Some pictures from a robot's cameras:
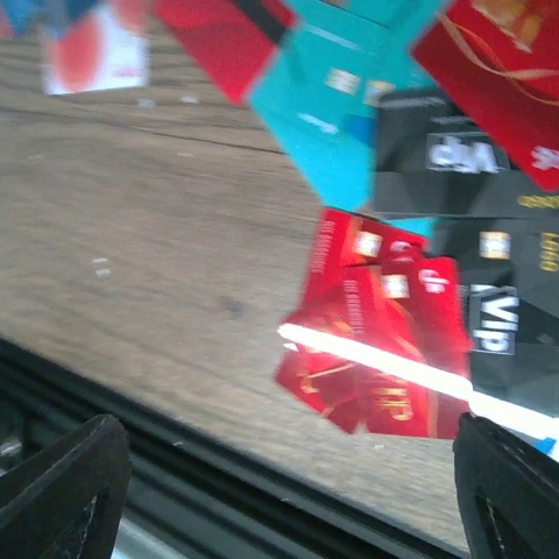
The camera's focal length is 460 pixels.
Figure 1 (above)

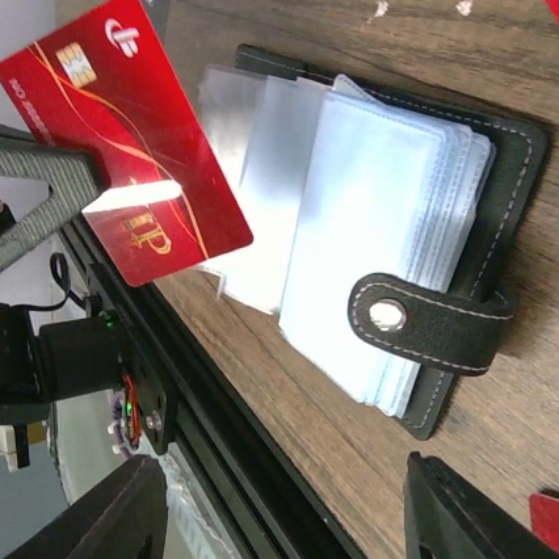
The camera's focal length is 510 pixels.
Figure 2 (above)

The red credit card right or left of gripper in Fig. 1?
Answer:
right
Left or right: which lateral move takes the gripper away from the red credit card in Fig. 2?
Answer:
right
